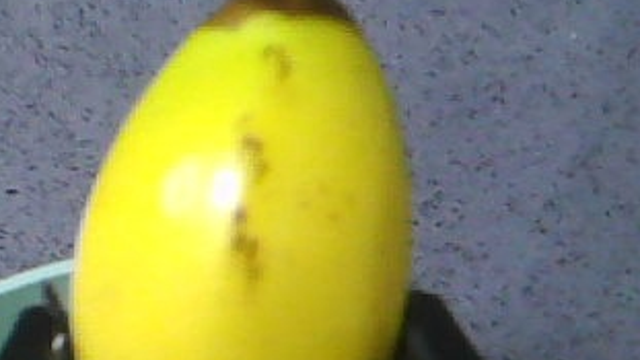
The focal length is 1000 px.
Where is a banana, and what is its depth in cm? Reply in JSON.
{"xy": [243, 272], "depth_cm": 8.5}
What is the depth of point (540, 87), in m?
0.363
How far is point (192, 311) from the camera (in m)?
0.086
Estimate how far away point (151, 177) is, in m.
0.091
